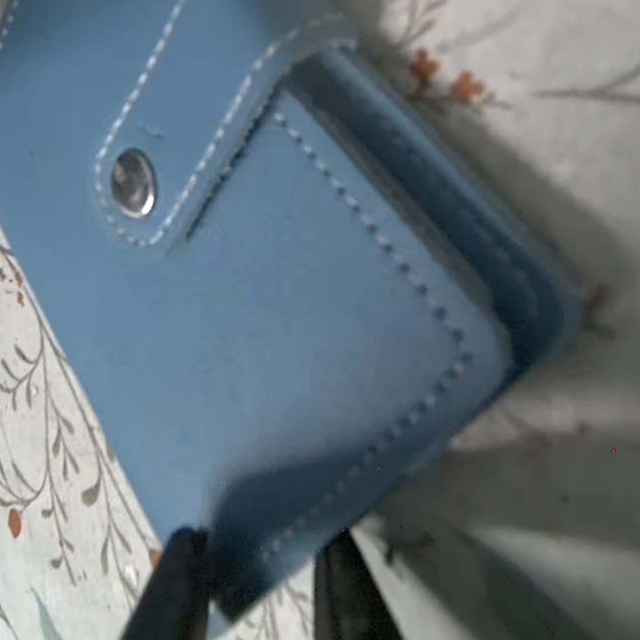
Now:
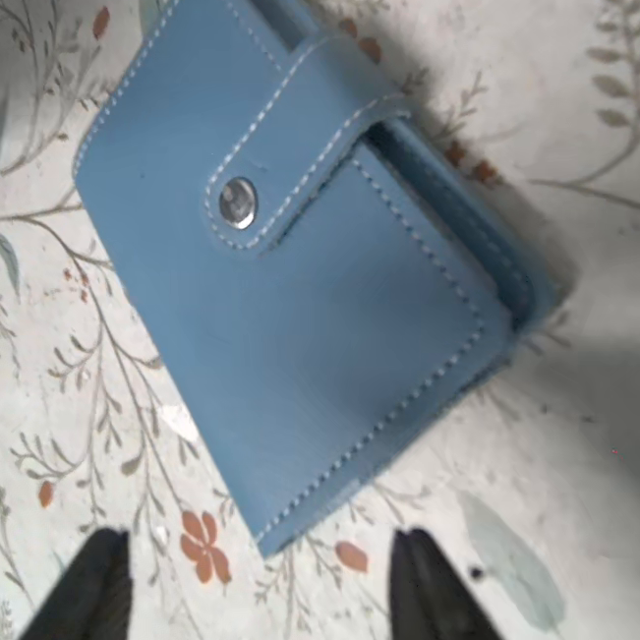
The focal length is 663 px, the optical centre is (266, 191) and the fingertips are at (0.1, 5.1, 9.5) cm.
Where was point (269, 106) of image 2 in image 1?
[160, 47]
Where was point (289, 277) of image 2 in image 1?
[207, 280]
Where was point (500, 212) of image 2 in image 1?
[489, 172]
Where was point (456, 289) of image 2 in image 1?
[427, 297]
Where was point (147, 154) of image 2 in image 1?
[35, 126]
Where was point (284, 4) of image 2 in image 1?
out of view
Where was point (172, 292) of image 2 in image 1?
[78, 295]
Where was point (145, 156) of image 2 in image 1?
[33, 129]
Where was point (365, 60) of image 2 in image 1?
out of view
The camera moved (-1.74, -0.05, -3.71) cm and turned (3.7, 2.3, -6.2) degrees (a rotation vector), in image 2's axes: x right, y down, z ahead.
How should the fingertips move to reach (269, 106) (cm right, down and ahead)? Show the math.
Same point in image 1: (160, 47)
Lens distortion: small
With the camera's turn undone = (160, 47) rotated by (-3.7, -2.3, 6.2) degrees = (148, 78)
Disparity in x = 148 - 269 = -121 px
Pixels from centre = 148 - 266 = -118 px
Depth = (focal length * move right - pixels from centre * move ahead) / disparity = (663 * (-1.74) - (-118) * (-3.71)) / (-121) = (-1153.62 - 437.78) / (-121) = -1591.4 / (-121) = 13.2 cm
Right of the camera = (x - centre x) * depth / focal length = (269 - 266) * 13.2 / 663 = 0.1 cm
Down from the camera = (y - centre y) * depth / focal length = (106 - 191) * 13.2 / 663 = -1.7 cm
From the fingertips = (right, down, depth) - fingertips = (0.1, -1.7, 13.2) - (0.1, 5.1, 9.5) = (0.0, -6.8, 3.7) cm
If I closed now, would that point be between the fingertips? no
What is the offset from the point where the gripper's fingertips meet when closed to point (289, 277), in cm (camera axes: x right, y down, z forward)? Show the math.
Same point in image 1: (207, 280)
Lens distortion: small
With the camera's turn undone = (207, 280) rotated by (-3.7, -2.3, 6.2) degrees = (168, 316)
Disparity in x = 168 - 289 = -121 px
Pixels from centre = 168 - 266 = -98 px
Depth = (focal length * move right - pixels from centre * move ahead) / disparity = (663 * (-1.74) - (-98) * (-3.71)) / (-121) = (-1153.62 - 363.58) / (-121) = -1517.2 / (-121) = 12.5 cm
Right of the camera = (x - centre x) * depth / focal length = (289 - 266) * 12.5 / 663 = 0.4 cm
Down from the camera = (y - centre y) * depth / focal length = (277 - 191) * 12.5 / 663 = 1.6 cm
From the fingertips = (right, down, depth) - fingertips = (0.4, 1.6, 12.5) - (0.1, 5.1, 9.5) = (0.3, -3.5, 3.0) cm
If I closed now, would that point be between the fingertips? no
